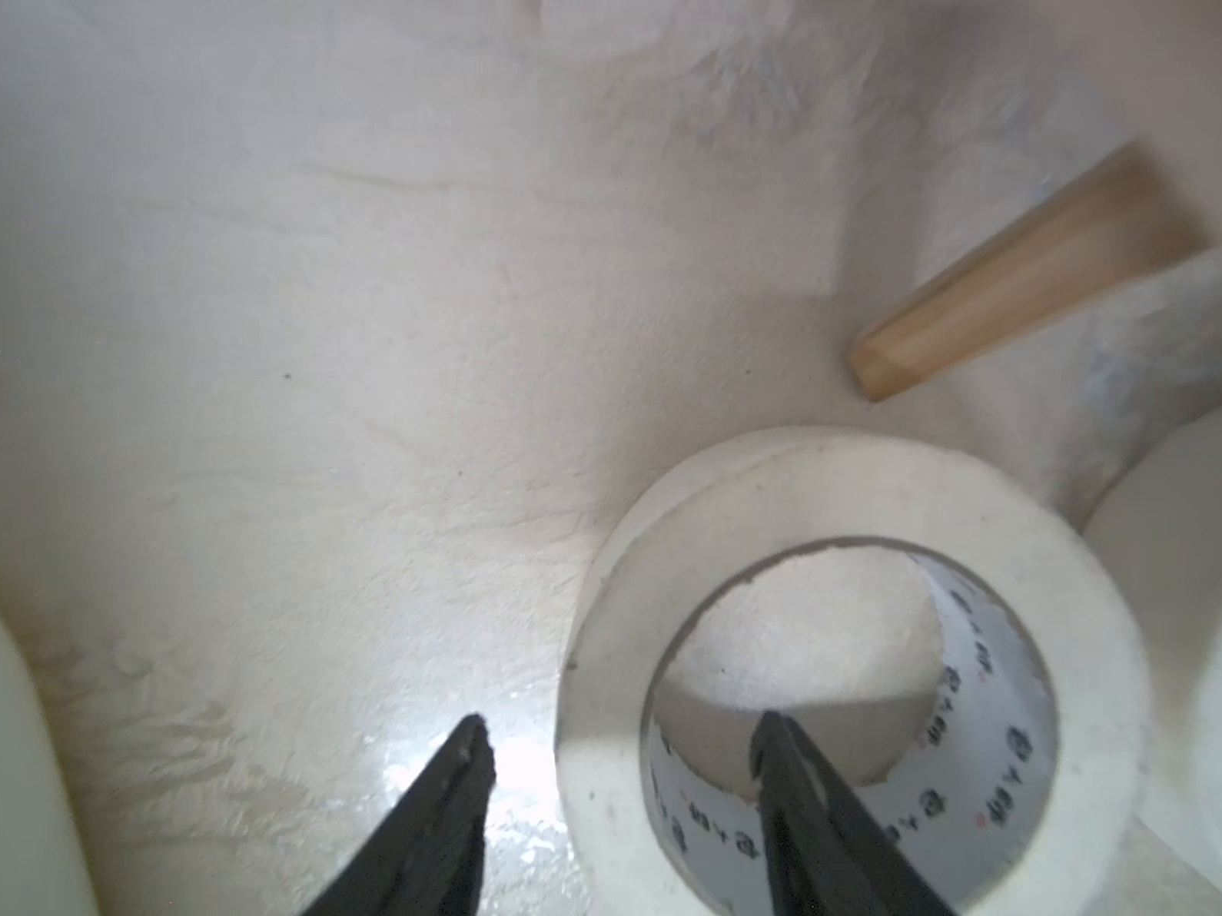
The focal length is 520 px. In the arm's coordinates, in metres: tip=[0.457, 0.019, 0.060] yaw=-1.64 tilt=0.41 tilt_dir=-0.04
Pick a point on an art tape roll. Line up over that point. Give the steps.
Art tape roll: pixel (1007, 801)
Where the gripper would land: (631, 731)
Gap right in the image ≈ 0.078 m
Gap up in the image ≈ -0.017 m
Image right, in the arm's axes = (cos(yaw), sin(yaw)) = (cos(-1.64), sin(-1.64)) = (-0.069, -0.998)
Image up, in the arm's axes = (-sin(yaw), cos(yaw)) = (0.998, -0.069)
Move = gap right × image right + gap up × image up = 0.078 × (-0.069, -0.998) + (-0.017) × (0.998, -0.069) = (-0.022, -0.077) m
New position = tip + move = (0.457, 0.019) + (-0.022, -0.077) = (0.435, -0.058) m
Distance to move = √((-0.022)² + (-0.077)²) = 0.080 m
Lined up already (within 0.02 m)? 0.080 ≥ 0.02, so no
